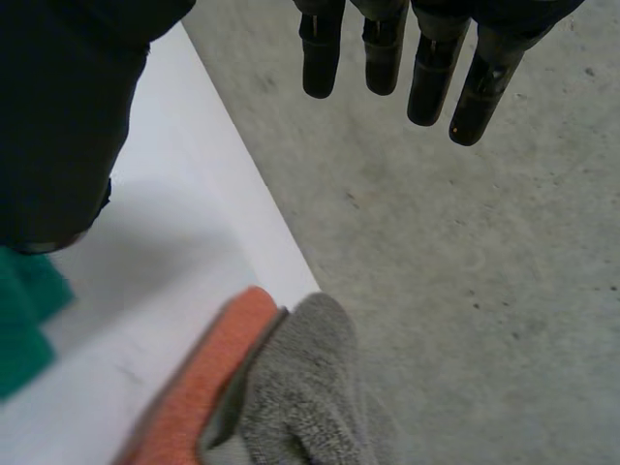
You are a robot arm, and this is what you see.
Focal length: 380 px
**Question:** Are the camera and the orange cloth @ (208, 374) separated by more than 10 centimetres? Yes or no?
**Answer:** Yes.

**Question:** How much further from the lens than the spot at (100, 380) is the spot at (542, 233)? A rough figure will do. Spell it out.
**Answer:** Thirty-two centimetres.

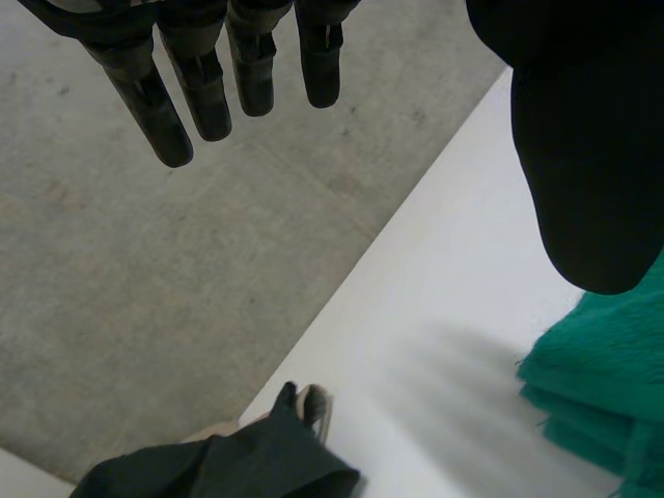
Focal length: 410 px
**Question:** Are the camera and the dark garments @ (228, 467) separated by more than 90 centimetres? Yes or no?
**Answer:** No.

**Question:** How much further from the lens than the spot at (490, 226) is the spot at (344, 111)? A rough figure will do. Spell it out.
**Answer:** Twenty-six centimetres.

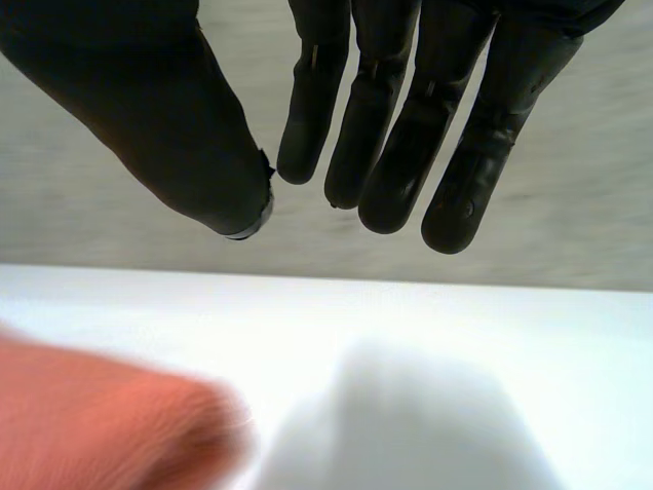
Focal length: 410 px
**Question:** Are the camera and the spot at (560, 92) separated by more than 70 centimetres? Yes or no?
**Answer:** No.

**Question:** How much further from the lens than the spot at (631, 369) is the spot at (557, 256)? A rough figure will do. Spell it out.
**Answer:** Twenty-two centimetres.

